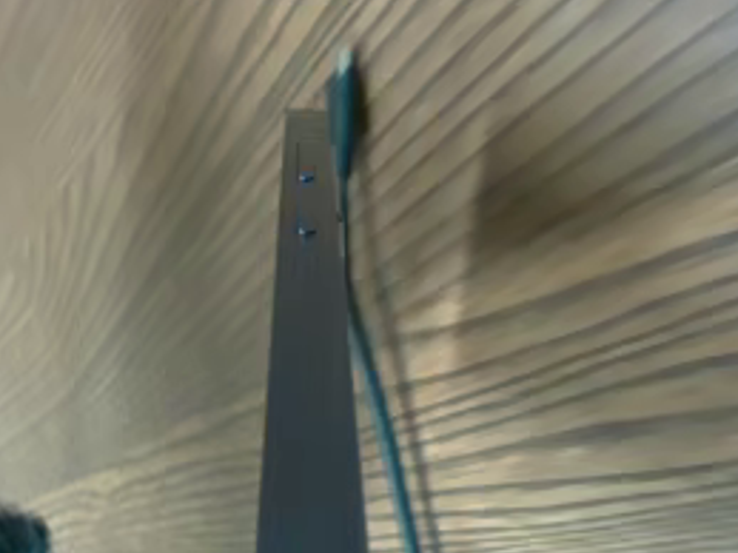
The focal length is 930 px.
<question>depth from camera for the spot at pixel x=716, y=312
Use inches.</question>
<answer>6.9 in</answer>
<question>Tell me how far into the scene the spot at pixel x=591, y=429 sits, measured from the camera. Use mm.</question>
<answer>202 mm</answer>
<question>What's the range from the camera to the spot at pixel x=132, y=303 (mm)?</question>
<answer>377 mm</answer>
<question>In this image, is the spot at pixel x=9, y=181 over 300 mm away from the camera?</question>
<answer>yes</answer>
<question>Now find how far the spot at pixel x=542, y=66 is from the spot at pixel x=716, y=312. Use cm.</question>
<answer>6.3 cm</answer>
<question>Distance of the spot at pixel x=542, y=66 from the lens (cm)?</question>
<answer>19.9 cm</answer>
